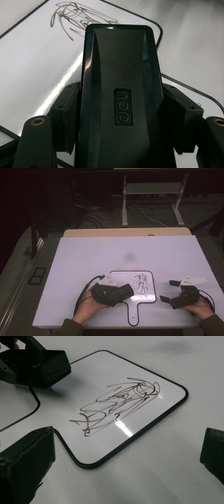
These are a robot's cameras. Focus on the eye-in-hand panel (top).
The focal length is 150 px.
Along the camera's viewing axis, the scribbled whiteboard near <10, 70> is 14.4 cm out.
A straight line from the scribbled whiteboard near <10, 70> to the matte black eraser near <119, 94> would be 12.5 cm long.
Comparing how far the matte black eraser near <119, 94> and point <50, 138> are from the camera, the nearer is point <50, 138>.
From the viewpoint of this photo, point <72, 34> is 18.0 cm away.
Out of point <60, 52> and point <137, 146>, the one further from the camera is point <60, 52>.
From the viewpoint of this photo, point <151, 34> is 9.8 cm away.
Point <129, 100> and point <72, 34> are 13.6 cm apart.
